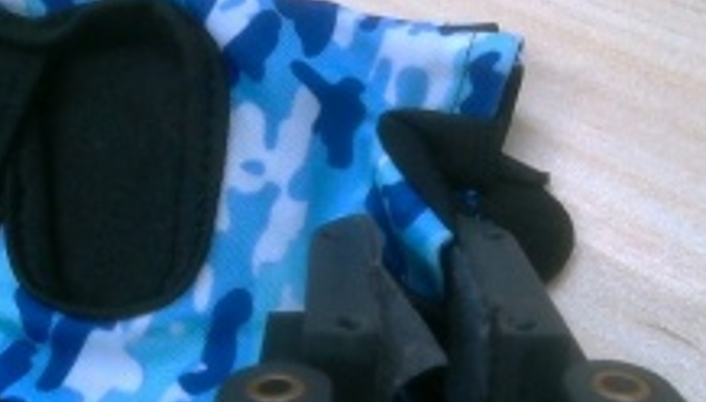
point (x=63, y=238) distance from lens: 12.6 cm
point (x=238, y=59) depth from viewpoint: 12.2 cm
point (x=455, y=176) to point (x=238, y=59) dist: 4.6 cm
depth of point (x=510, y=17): 13.6 cm
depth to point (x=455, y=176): 9.9 cm
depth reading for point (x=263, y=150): 12.3 cm
